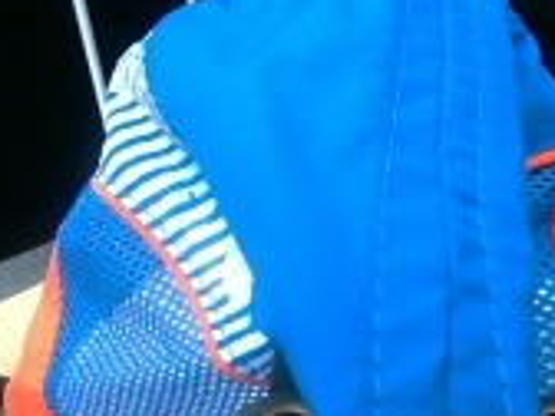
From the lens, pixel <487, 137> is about 9.3 cm away.
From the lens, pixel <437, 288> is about 7.8 cm away.
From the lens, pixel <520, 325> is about 7.7 cm away.
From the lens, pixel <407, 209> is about 8.4 cm away.
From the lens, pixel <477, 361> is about 7.4 cm away.
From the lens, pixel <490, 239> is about 8.3 cm away.
